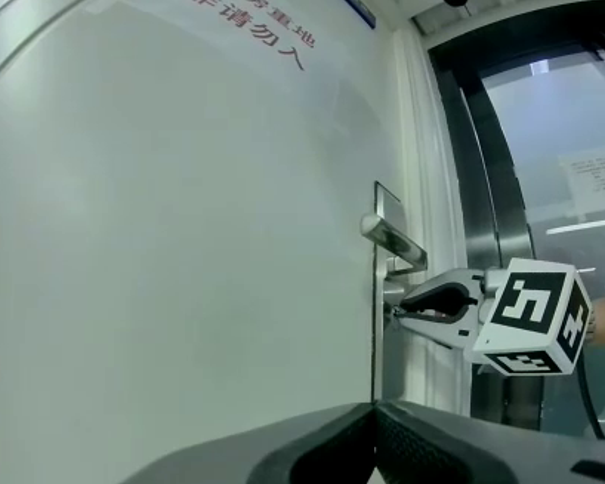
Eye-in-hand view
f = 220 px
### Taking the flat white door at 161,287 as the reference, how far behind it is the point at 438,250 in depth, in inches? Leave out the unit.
7.8

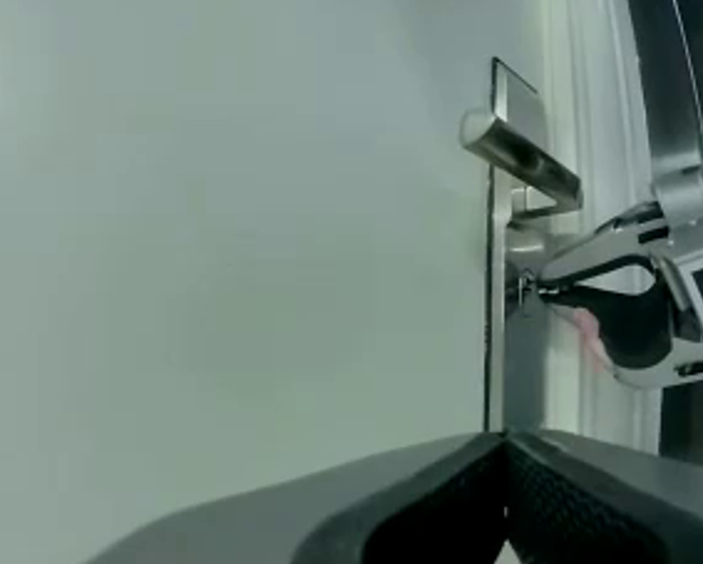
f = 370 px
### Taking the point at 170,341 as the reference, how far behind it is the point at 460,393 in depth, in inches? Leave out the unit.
3.2

